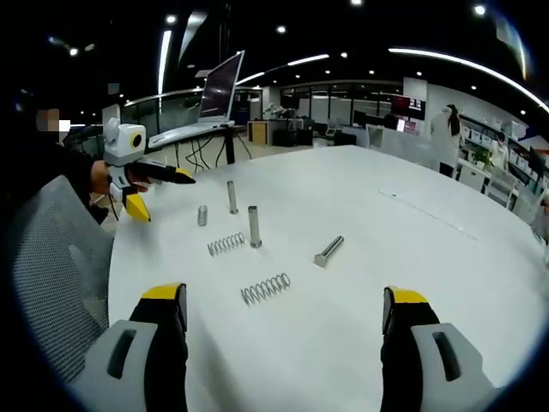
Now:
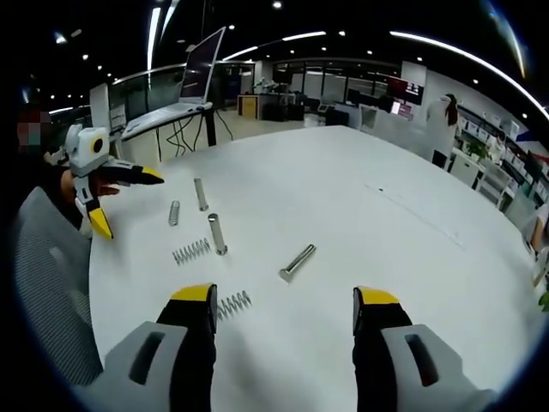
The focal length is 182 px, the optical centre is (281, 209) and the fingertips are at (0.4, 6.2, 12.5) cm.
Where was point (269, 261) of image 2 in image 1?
[303, 250]
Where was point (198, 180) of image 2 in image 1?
[231, 183]
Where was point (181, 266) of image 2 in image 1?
[215, 257]
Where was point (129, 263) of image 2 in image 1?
[158, 257]
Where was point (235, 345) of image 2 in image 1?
[271, 327]
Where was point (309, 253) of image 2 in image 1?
[338, 242]
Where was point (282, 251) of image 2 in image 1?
[314, 242]
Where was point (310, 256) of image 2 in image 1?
[340, 245]
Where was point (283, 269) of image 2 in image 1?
[318, 254]
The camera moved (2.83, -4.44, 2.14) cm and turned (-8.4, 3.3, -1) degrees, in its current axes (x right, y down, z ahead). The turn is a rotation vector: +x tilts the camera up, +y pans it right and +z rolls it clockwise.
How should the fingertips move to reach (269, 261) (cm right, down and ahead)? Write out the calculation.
Match in image 1: (303, 250)
Lens distortion: small
Without the rotation = (303, 250) rotated by (8.4, -3.3, 1) degrees = (292, 223)
Disparity in y = 223 - 261 = -38 px
Pixels from centre = 223 - 209 = 14 px
Depth = (focal length × move down - pixels from centre × move ahead) / disparity = (182 × (-4.44) - 14 × 2.14) / (-38) = (-808.08 - 29.96) / (-38) = -838.04 / (-38) = 22.1 cm
Right of the camera = (x - centre x) × depth / focal length = (269 - 281) × 22.1 / 182 = -1.5 cm
Down from the camera = (y - centre y) × depth / focal length = (261 - 209) × 22.1 / 182 = 6.3 cm
Offset = (right, down, depth) - fingertips = (-1.5, 6.3, 22.1) - (0.4, 6.2, 12.5) = (-1.9, 0.1, 9.6) cm
Between the fingers? no
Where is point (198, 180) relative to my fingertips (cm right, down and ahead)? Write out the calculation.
Match in image 1: (231, 183)
Lens distortion: small
Without the rotation = (231, 183) rotated by (8.4, -3.3, 1) degrees = (218, 153)
Disparity in y = 153 - 180 = -27 px
Pixels from centre = 153 - 209 = -56 px
Depth = (focal length × move down - pixels from centre × move ahead) / disparity = (182 × (-4.44) - (-56) × 2.14) / (-27) = (-808.08 - (-119.84)) / (-27) = -688.24 / (-27) = 25.5 cm
Right of the camera ≈ -12.7 cm
Down from the camera ≈ -4.5 cm
Offset = (right, down, depth) - fingertips = (-12.7, -4.5, 25.5) - (0.4, 6.2, 12.5) = (-13.1, -10.7, 13.0) cm
Between the fingers? no
